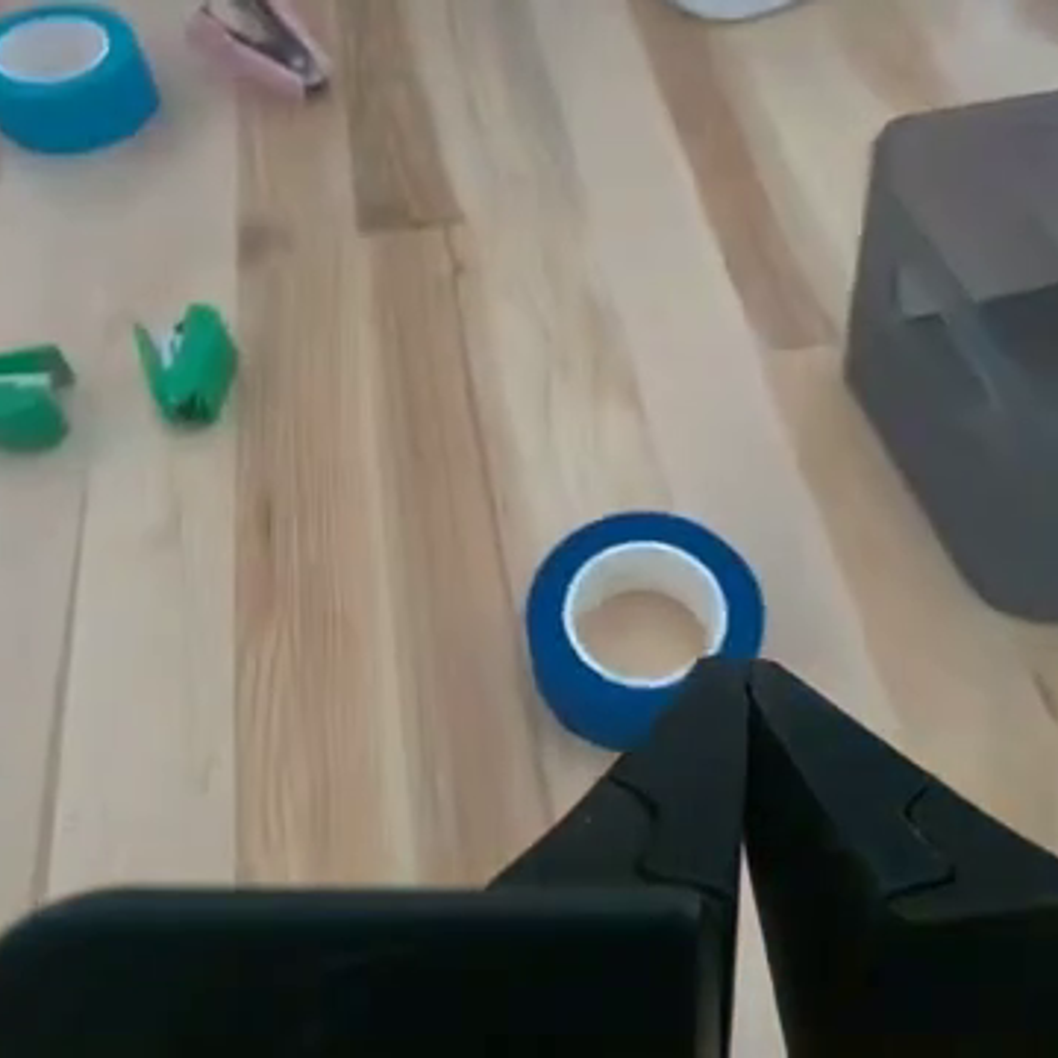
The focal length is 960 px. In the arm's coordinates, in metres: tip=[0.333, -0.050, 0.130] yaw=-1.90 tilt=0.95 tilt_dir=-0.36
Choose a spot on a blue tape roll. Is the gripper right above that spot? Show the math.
Blue tape roll: at (57, 72)
Spot straight below the gripper: (665, 946)
Offset right in the picture ≈ -0.234 m
Offset up in the picture ≈ 0.301 m
Picture right, in the arm's axes = (cos(yaw), sin(yaw)) = (cos(-1.90), sin(-1.90)) = (-0.323, -0.946)
Picture up, in the arm's axes = (-sin(yaw), cos(yaw)) = (0.946, -0.323)
Move = offset right × picture right + offset up × picture up = -0.234 × (-0.323, -0.946) + 0.301 × (0.946, -0.323) = (0.360, 0.124) m
New position = tip + move = (0.333, -0.050) + (0.360, 0.124) = (0.693, 0.074) m
Distance to move = √(0.360² + 0.124²) = 0.381 m
Lined up (within 0.02 m)? 0.381 ≥ 0.02, so no
